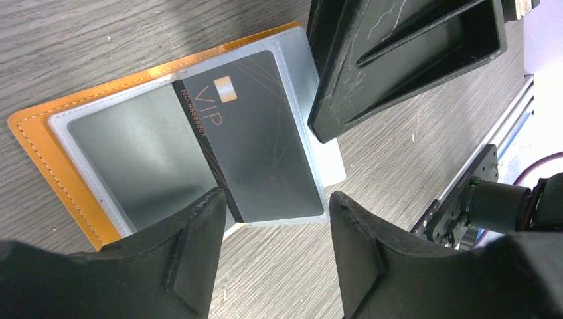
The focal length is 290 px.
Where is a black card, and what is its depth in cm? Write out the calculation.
Location: (237, 109)
Opposite edges: (221, 66), (284, 218)
Apparent span = √((284 - 221)² + (218 - 66)²) = 165 px
Actual span ≈ 8.0 cm
Depth = focal length · actual span / apparent span = 290 · 8.0 / 165 = 14.1 cm
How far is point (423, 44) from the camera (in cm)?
11.8
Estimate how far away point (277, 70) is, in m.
0.118
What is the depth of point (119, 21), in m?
0.130
